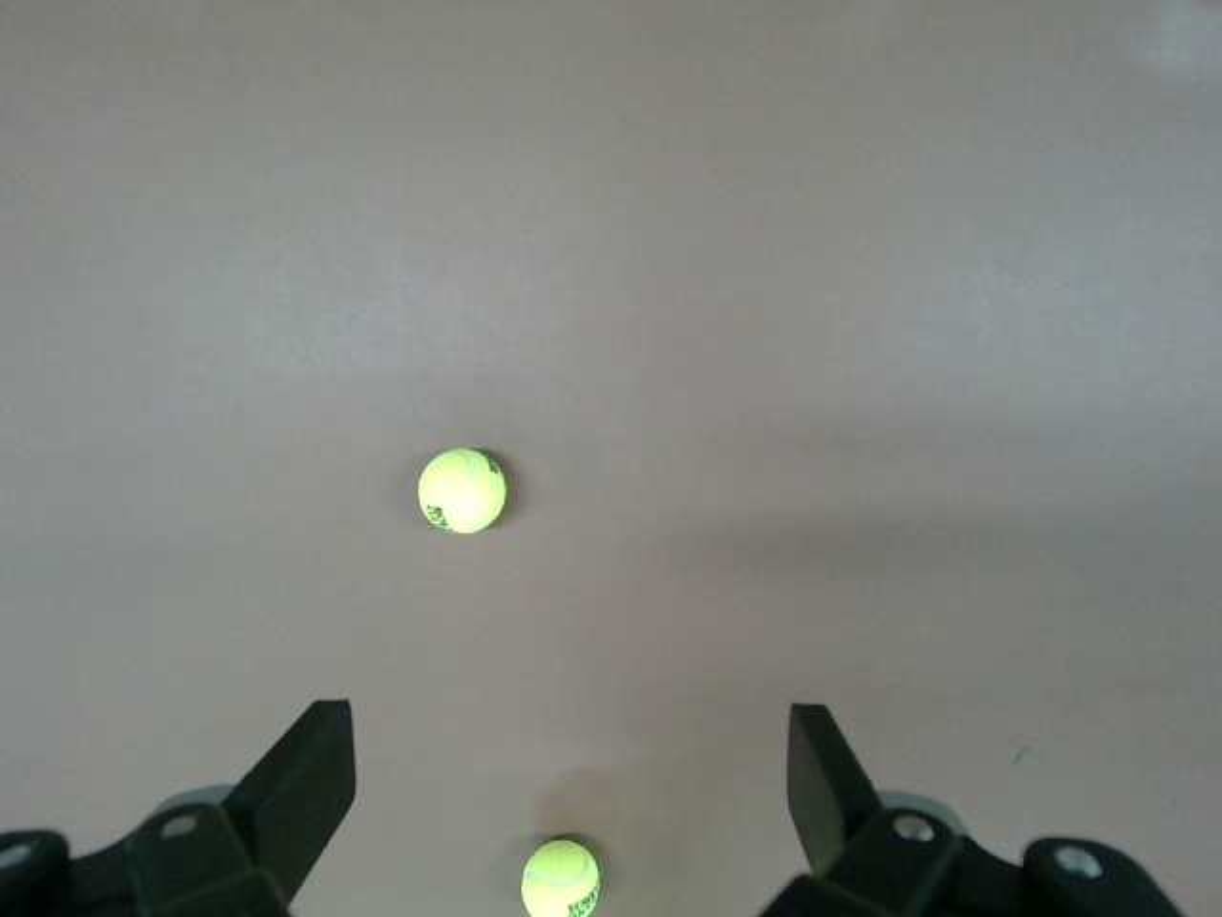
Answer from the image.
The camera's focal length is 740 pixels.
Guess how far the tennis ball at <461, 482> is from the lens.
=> 58.3cm
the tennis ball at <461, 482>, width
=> 6.8cm
